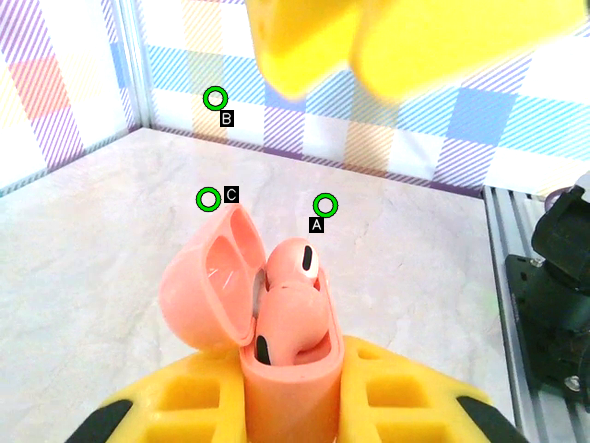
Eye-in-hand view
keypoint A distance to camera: 57.7 cm
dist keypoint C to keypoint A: 18.5 cm
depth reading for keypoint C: 57.2 cm
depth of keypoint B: 76.4 cm
